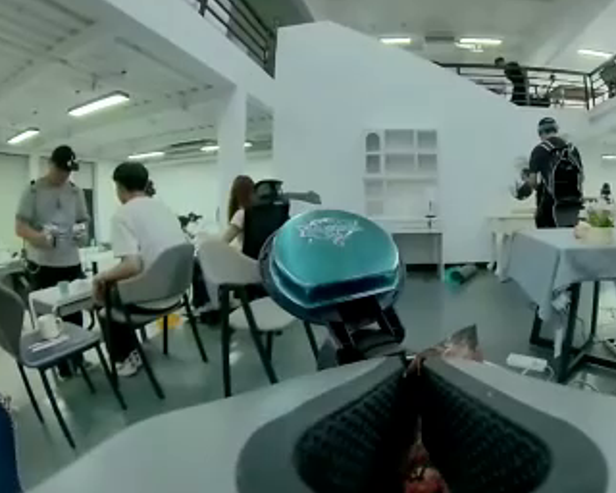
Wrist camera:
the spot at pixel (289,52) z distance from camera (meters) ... 4.12
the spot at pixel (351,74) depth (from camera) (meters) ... 3.85
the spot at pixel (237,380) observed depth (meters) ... 1.85
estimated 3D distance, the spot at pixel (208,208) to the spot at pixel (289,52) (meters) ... 4.87
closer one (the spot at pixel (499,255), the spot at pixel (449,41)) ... spot at pixel (499,255)
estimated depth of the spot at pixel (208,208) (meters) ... 7.99
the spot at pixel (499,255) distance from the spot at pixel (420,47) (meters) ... 7.22
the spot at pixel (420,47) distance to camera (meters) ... 7.05
